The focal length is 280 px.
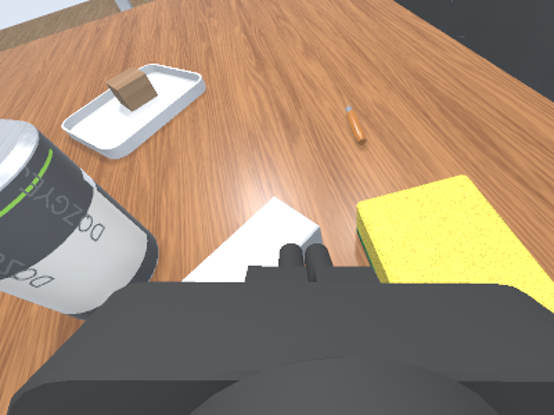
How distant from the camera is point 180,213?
235 mm

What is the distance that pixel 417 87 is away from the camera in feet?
0.874

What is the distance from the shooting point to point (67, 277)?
152mm

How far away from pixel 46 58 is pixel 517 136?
0.730m

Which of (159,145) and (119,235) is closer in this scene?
(119,235)

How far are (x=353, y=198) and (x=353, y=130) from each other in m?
0.066

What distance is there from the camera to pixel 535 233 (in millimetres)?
162

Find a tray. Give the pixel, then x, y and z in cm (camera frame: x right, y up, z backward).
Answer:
(121, 121), at (-18.1, 10.2, -34.2)

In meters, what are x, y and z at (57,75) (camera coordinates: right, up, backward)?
(-0.359, 0.217, -0.485)

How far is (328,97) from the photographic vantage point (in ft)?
0.943

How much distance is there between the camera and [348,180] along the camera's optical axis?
217mm

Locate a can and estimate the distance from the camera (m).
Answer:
[31, 220], 0.129 m

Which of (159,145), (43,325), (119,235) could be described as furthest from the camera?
(159,145)

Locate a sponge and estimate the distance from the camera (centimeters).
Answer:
(454,245), 13.8 centimeters

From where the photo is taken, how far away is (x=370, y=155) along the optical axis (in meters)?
0.228

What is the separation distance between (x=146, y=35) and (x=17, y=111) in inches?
9.26

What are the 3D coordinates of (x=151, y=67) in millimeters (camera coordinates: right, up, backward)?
(-169, 192, -399)

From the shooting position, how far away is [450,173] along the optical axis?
7.89 inches

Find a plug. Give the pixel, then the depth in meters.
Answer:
(355, 126), 0.238 meters

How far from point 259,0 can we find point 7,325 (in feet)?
1.812

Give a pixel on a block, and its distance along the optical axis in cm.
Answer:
[132, 89], 33.8 cm
